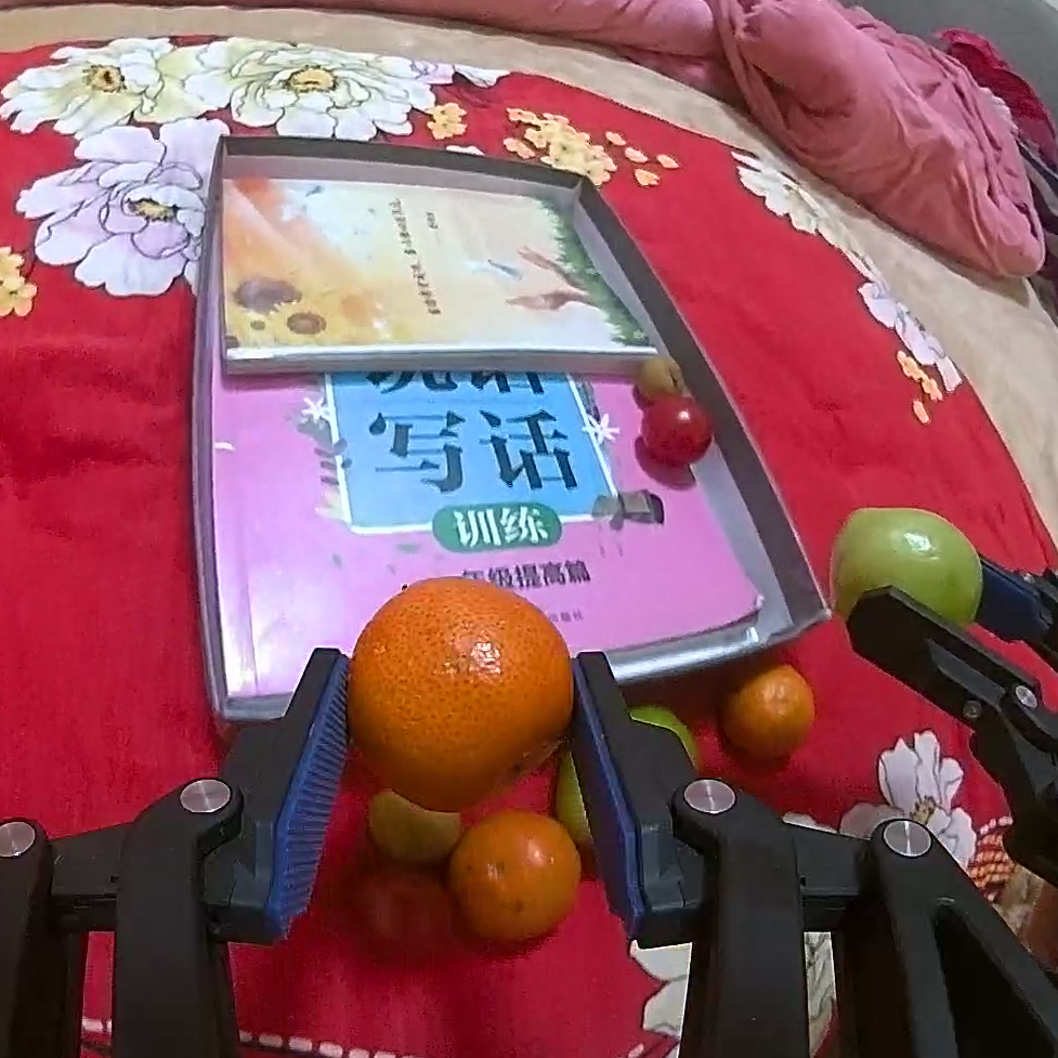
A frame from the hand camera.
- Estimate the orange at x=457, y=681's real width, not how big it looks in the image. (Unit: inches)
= 1.5
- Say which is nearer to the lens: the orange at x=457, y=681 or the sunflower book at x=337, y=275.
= orange
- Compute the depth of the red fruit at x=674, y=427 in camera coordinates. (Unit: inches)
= 11.1
